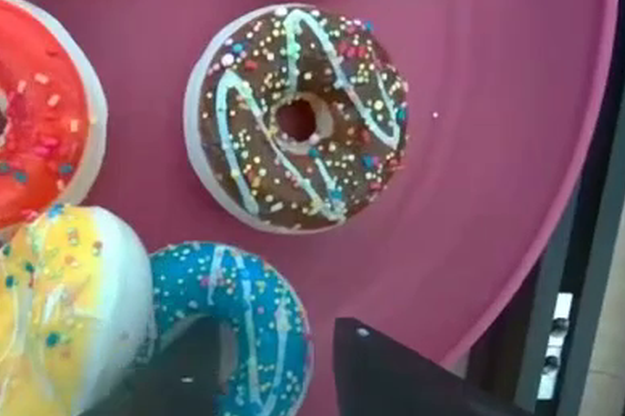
In image coordinates where x increases rightward, what sign, positive or negative, does the horizontal displacement from the chocolate donut at <297, 54> to the yellow donut at <65, 305> have? Answer: negative
Scanning upward from the bottom edge of the image, which of the chocolate donut at <297, 54> or the blue donut at <215, 281> do you hit first? Answer: the blue donut
Suppose the planner mirrors the frame horizontally. Which side, left or right, holds the blue donut at <215, 281>? Answer: right
Which side of the blue donut at <215, 281>, left or right as the camera sees it, would you poke so that it slides closer to the yellow donut at <65, 305>? Answer: right
